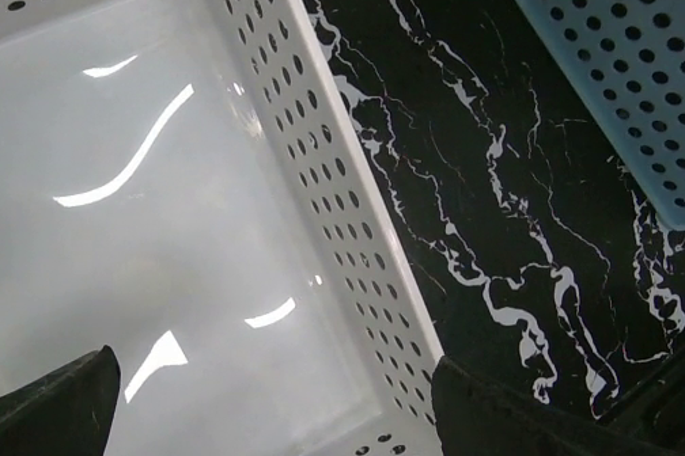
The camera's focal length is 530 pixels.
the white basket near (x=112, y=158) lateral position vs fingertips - Left: 83mm.
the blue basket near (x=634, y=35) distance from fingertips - 278mm.
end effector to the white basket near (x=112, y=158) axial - 143mm.
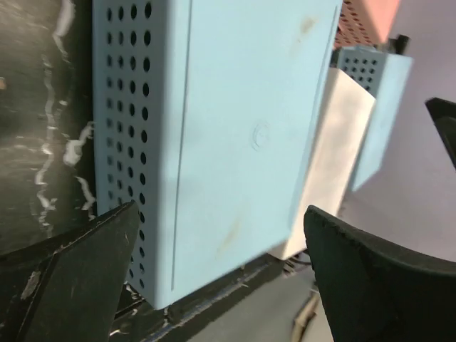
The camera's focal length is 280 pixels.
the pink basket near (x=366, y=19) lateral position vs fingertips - Right: 191mm.
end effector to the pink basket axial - 313mm.
